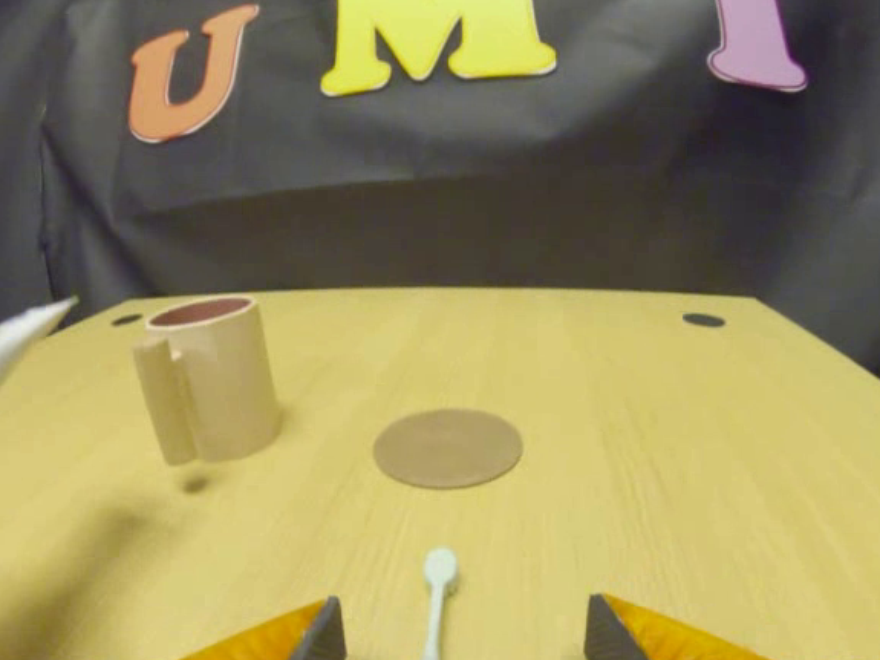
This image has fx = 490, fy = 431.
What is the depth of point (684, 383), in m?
0.369
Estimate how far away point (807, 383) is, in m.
0.359
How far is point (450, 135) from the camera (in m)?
0.594
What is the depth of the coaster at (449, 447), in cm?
29.5
